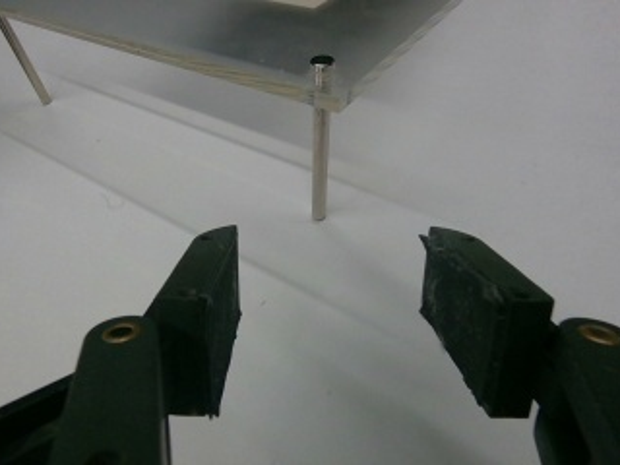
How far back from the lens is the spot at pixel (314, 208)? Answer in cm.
18.0 cm.
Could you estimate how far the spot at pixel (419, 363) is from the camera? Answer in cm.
14.4 cm.
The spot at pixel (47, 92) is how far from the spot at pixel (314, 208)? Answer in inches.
8.7 in.
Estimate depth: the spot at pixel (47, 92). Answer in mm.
277 mm.
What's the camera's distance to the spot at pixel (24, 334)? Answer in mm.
170 mm.
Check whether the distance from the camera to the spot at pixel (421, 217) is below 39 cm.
Yes.
